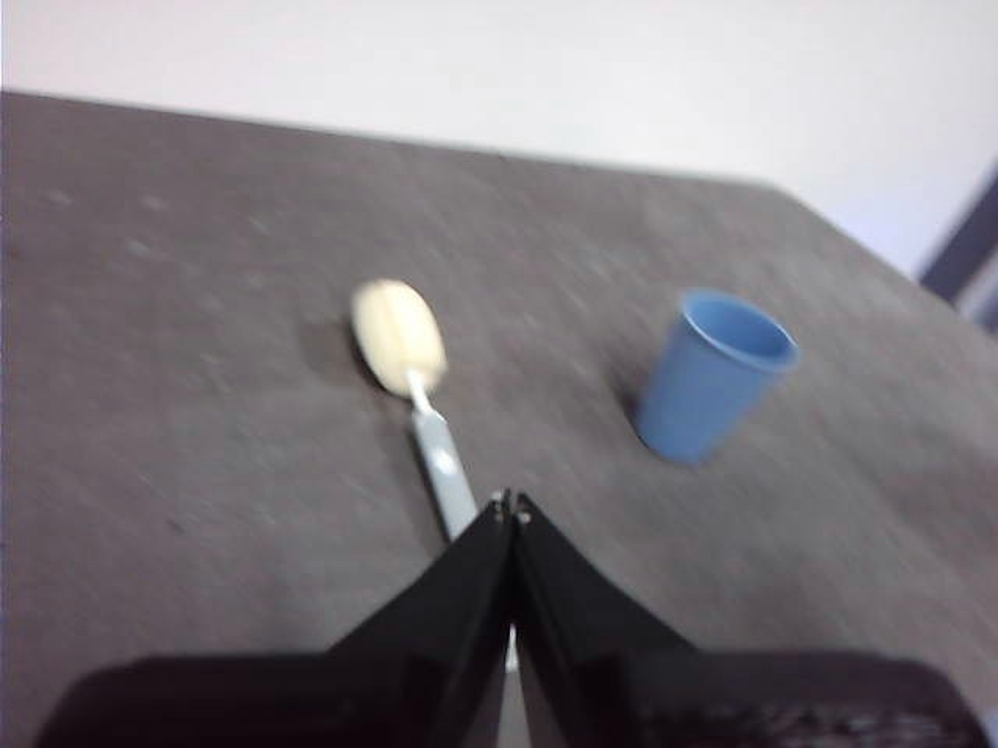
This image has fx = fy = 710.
Input: Suppose the robot spins its wrist half a turn around the camera's viewing axis. Would the cup then appear right or left of the grey handle?
Output: left
Input: Gripper yanks the cup sideways, camera view: which way does it go, left or right?
Output: left
Input: Scrolling through this picture from its lower end, which of the grey handle or the cup do you come across first?
Output: the grey handle
